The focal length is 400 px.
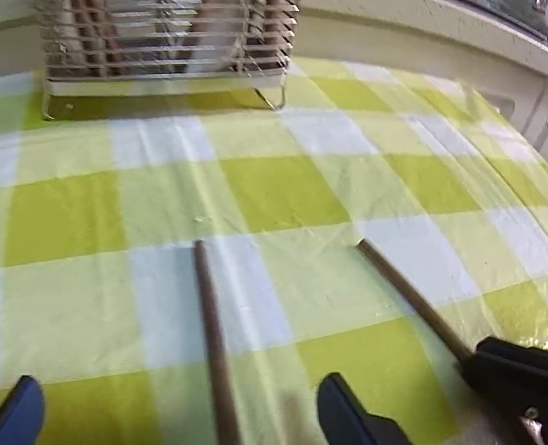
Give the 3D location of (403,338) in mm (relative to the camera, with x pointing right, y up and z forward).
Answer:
(58, -47, 164)

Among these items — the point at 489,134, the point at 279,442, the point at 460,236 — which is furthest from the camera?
the point at 489,134

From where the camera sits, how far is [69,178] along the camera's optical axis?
0.192m

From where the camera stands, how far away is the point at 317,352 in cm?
15.0

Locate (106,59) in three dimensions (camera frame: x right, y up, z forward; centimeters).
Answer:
(-9.5, 10.2, 21.7)

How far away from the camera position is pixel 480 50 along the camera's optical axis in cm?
42.7

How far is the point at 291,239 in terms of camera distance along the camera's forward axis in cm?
19.1

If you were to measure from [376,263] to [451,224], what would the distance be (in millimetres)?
76

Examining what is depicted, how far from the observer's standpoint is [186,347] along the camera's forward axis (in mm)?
140

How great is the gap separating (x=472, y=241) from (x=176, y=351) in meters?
0.184

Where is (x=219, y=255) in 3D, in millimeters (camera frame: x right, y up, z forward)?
(-23, -14, 174)

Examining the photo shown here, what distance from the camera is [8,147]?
0.203m

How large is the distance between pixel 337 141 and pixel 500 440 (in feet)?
0.658

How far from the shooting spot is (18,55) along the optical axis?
266 mm

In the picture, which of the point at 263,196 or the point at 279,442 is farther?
the point at 263,196

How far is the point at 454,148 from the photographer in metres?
0.309

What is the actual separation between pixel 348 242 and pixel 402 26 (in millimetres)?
292

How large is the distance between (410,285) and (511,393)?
72 mm

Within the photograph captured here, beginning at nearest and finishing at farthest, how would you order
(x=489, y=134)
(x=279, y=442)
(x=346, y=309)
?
(x=279, y=442)
(x=346, y=309)
(x=489, y=134)

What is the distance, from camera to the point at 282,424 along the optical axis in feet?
0.415

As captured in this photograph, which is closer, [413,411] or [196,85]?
[413,411]

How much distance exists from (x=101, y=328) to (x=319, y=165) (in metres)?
0.157

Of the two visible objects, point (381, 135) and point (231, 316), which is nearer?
point (231, 316)
